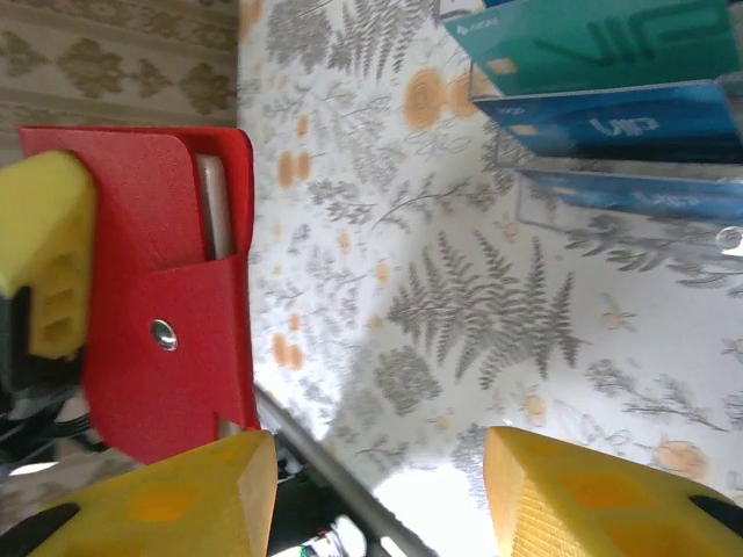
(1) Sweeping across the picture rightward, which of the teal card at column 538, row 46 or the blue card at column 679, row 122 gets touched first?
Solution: the teal card
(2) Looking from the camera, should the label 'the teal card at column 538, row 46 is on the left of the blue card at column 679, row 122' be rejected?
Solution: no
